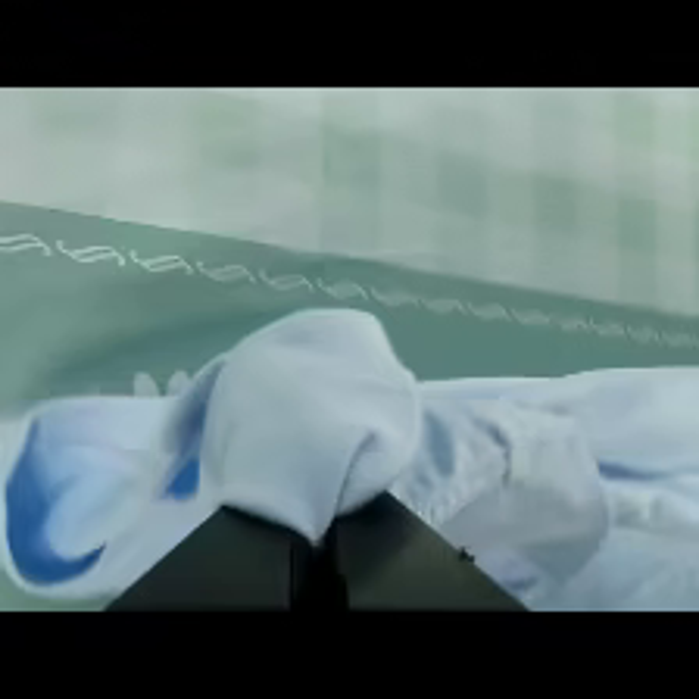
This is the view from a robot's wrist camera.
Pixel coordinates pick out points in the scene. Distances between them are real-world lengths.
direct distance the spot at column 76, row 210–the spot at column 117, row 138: 0.044 metres
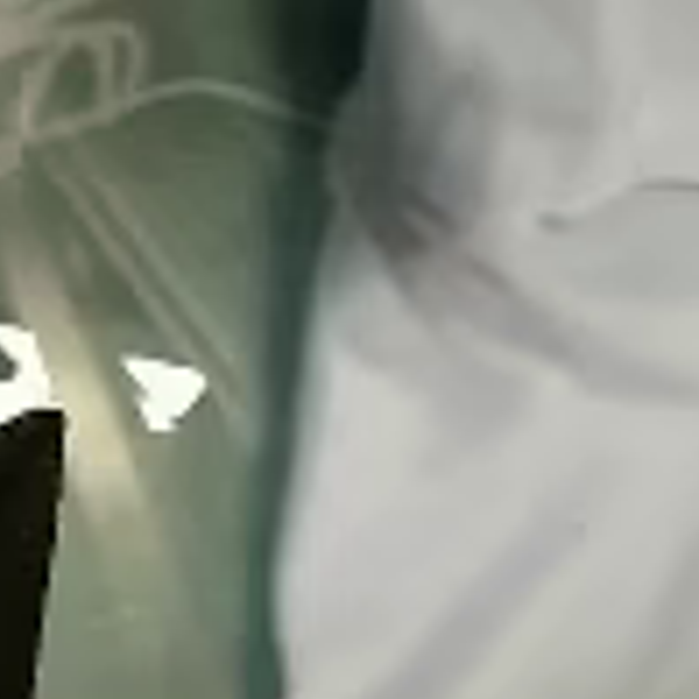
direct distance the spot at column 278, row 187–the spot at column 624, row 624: 0.156 metres
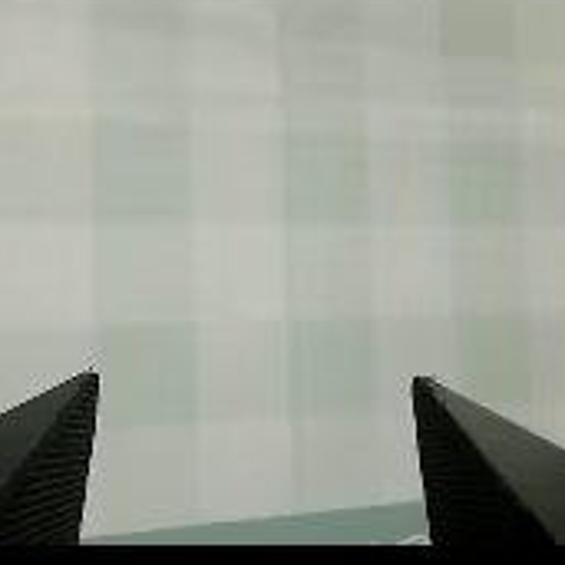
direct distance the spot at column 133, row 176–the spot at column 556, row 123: 0.198 metres
